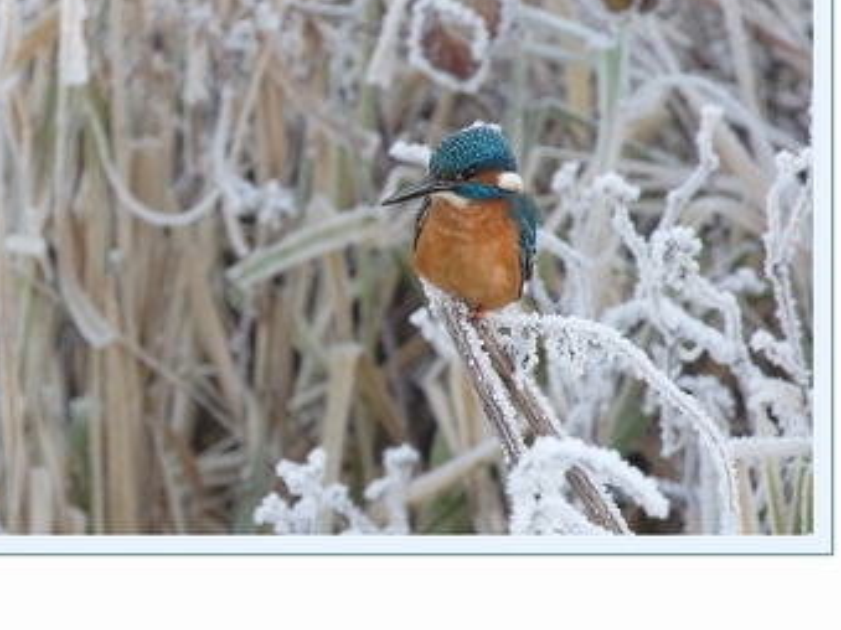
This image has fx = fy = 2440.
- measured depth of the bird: 110.3 centimetres
